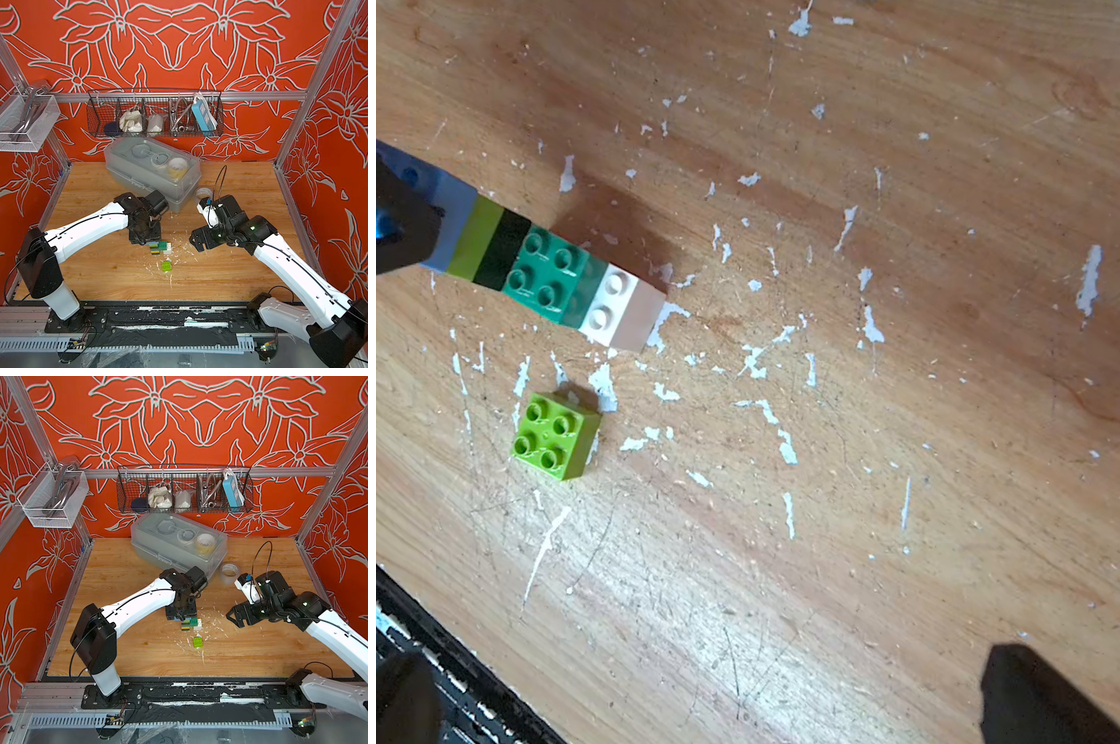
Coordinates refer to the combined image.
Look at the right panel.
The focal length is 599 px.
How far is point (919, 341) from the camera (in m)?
0.267
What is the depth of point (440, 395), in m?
0.335
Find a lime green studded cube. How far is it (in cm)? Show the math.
Location: (556, 433)
Edge pixels: (520, 421), (588, 451)
Apparent size = sqrt((588 - 520)^2 + (451 - 421)^2) = 74 px
True size ≈ 3.7 cm
Distance = focal length * true size / apparent size = 599 * 3.7 / 74 = 30.0 cm
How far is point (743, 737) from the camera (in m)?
0.270
